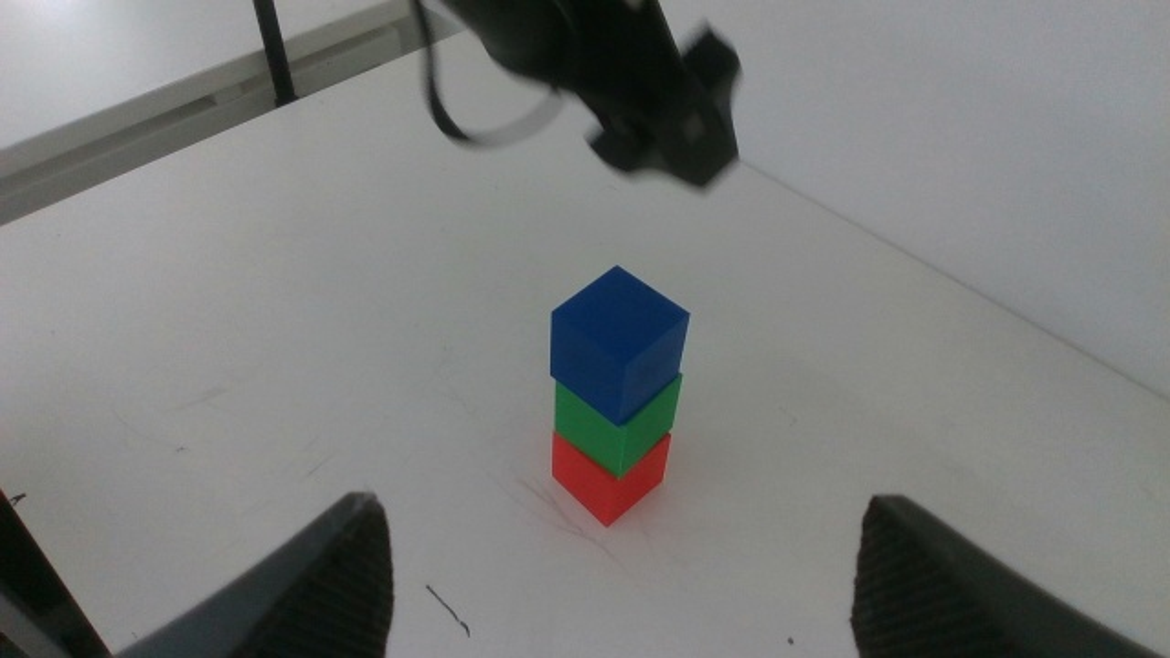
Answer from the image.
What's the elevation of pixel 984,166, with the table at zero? It's 3.8 in up.
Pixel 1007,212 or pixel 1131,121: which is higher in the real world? It's pixel 1131,121.
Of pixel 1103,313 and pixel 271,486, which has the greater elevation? It's pixel 1103,313.
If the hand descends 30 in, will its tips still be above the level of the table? No
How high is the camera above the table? The camera is at 18.1 in.
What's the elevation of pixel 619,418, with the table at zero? It's 4.4 in up.
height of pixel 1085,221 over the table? It's 3.7 in up.
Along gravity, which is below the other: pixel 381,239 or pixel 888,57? Pixel 381,239 is lower.
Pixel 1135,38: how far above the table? Its height is 8.5 in.
